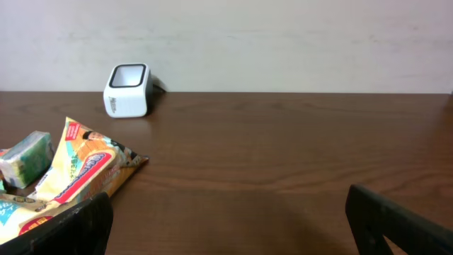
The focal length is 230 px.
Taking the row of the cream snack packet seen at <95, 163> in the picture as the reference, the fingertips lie below it.
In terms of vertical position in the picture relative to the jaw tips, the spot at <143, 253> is further down.
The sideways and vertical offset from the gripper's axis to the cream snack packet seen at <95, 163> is 16.1 cm left and 8.7 cm down.
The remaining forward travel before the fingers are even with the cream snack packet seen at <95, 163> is 16.5 cm.
